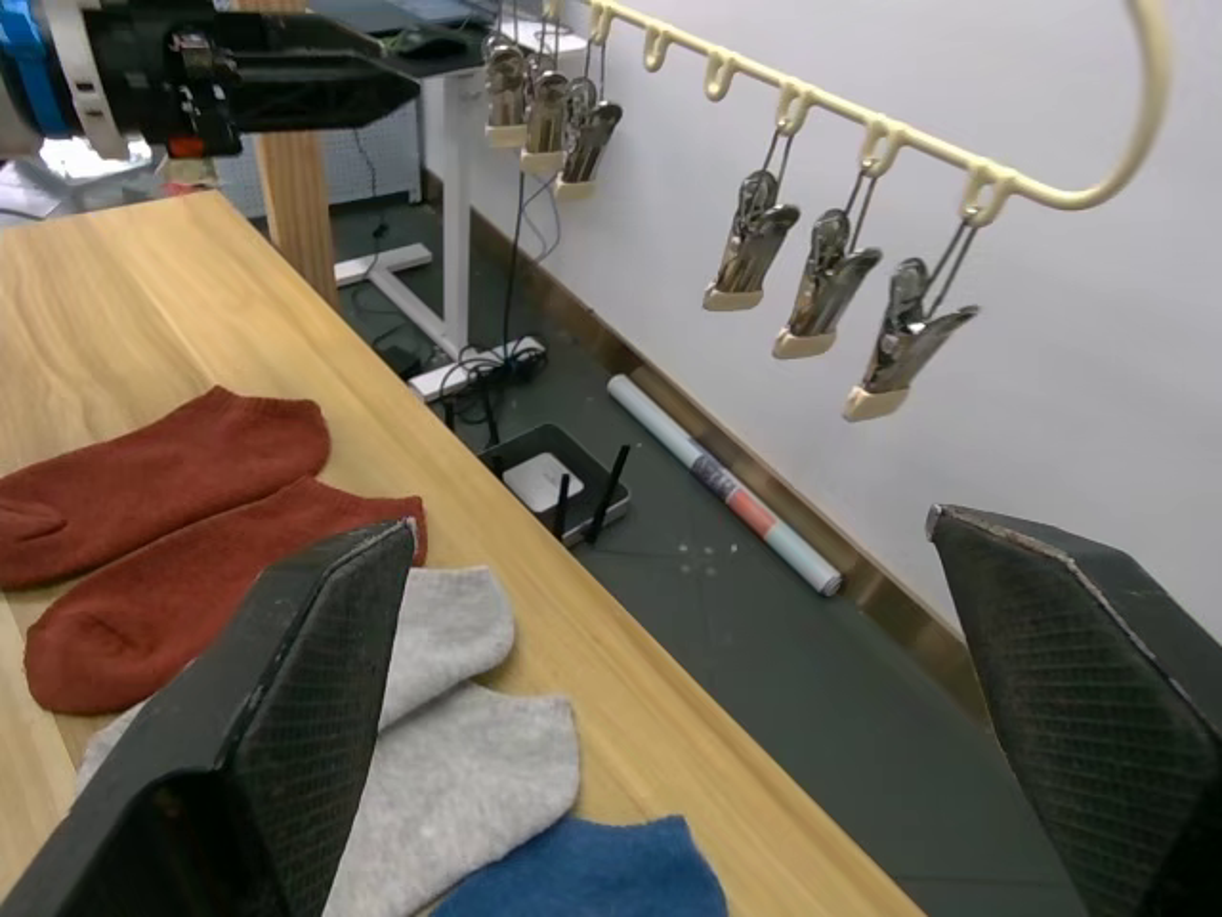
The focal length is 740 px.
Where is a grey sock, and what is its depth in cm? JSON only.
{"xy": [472, 774], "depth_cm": 31.2}
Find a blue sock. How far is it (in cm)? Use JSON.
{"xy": [583, 868], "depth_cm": 29.3}
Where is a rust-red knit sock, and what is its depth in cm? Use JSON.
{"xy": [90, 505], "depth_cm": 38.3}
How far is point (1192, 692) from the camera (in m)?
0.061
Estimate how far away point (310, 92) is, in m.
0.298
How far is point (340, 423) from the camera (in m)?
0.464
